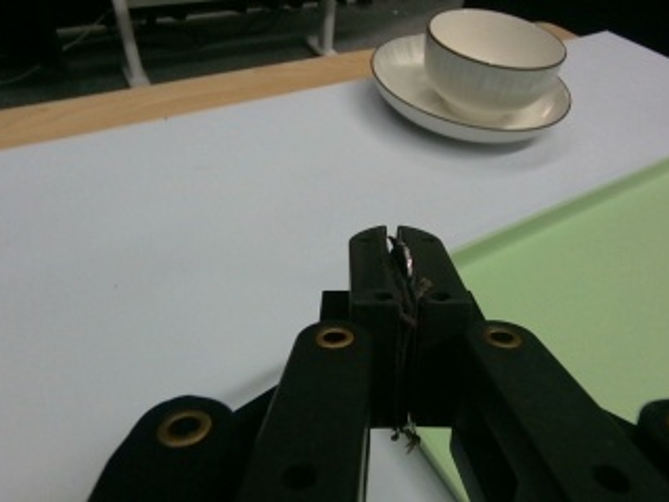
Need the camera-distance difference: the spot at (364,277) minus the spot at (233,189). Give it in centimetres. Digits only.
-23.2
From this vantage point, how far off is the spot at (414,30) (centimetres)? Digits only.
217.8
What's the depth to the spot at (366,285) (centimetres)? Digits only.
8.7
